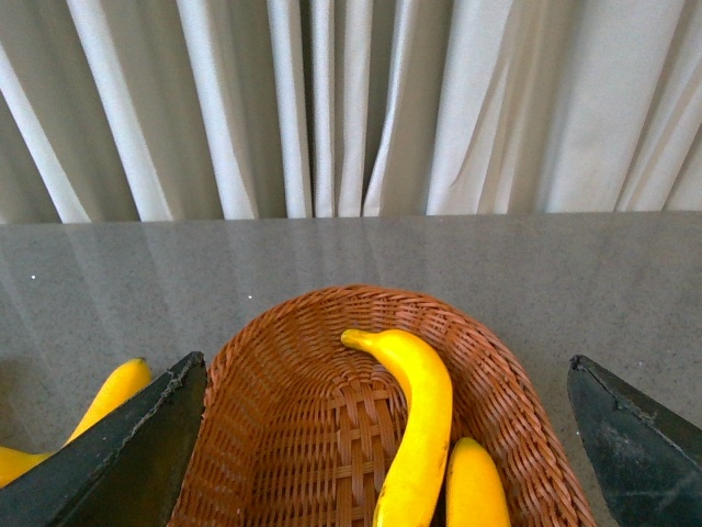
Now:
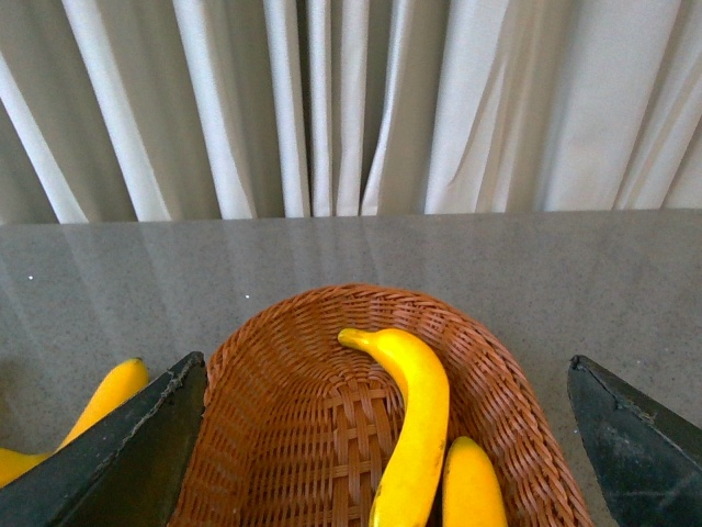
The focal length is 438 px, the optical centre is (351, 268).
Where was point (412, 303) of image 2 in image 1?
[415, 304]
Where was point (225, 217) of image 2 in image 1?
[227, 218]
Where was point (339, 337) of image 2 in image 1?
[342, 338]
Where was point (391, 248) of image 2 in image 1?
[393, 249]
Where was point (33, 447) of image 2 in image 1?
[36, 446]
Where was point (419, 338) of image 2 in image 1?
[422, 339]
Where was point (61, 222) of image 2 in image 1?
[64, 221]
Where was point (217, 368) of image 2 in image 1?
[221, 368]
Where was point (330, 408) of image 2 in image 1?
[333, 409]
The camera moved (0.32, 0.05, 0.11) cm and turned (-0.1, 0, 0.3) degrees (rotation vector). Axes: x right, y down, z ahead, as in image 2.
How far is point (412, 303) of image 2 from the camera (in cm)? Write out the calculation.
In image 1: (415, 304)
Lens distortion: small
Without the rotation = (415, 304) rotated by (0.1, 0, -0.3) degrees = (415, 303)
Parallax in x = 415 − 412 = 3 px, too small to triangulate
Depth by eye ≈ 38.2 cm
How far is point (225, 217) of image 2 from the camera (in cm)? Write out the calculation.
In image 1: (227, 218)
Lens distortion: small
Without the rotation = (227, 218) rotated by (0.1, 0, -0.3) degrees = (227, 218)
Parallax in x = 227 − 225 = 2 px, too small to triangulate
Depth by eye ≈ 67.8 cm
